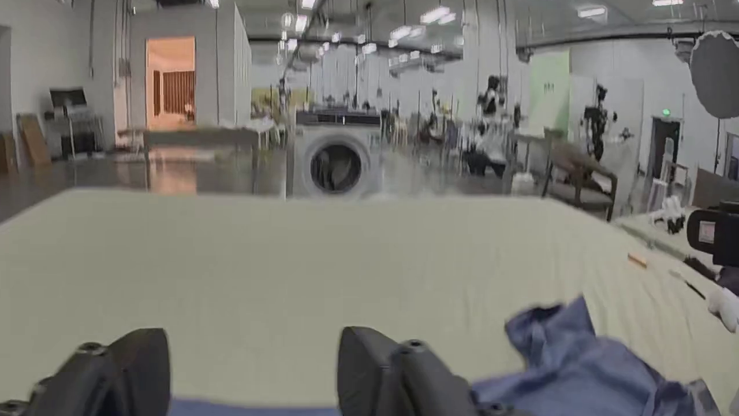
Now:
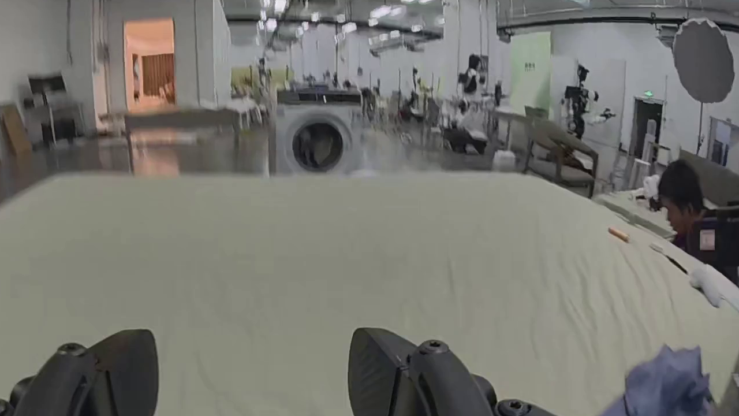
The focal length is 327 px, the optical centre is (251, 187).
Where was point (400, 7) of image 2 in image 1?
[420, 27]
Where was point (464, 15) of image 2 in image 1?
[483, 36]
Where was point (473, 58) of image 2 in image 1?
[492, 79]
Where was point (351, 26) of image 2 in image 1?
[371, 47]
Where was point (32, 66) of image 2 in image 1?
[53, 78]
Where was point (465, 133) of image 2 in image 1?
[483, 156]
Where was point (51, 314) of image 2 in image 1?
[57, 322]
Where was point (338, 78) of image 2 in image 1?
[358, 99]
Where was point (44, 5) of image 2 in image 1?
[68, 19]
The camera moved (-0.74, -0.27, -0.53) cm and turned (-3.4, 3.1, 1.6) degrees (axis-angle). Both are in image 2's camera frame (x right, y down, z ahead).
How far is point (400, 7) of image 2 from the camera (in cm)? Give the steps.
In image 1: (420, 27)
Lens distortion: too large to triangulate
Depth: about 737.1 cm
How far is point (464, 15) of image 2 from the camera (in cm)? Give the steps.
In image 1: (483, 36)
Lens distortion: too large to triangulate
Depth: about 551.2 cm
